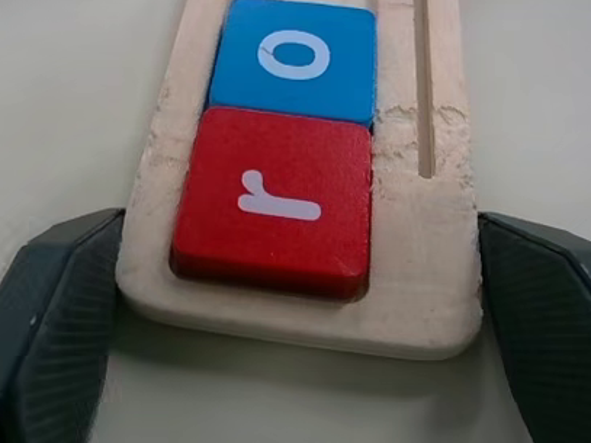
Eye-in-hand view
Quick one: depth of the point at 498,308? Answer: 9.4 cm.
Distance from camera: which is greater, the point at 475,141 or the point at 286,252? Answer: The point at 475,141 lies farther out.
How far back from the lens is the point at 349,111? Answer: It's about 10.3 cm away.
Quick one: depth of the point at 289,295? Answer: Its depth is about 9.3 cm.
What distance separates the point at 134,169 from the camera? Answer: Looks like 10.6 cm.
How far off is the point at 286,252 from the point at 349,111? Answer: Approximately 2.9 cm.
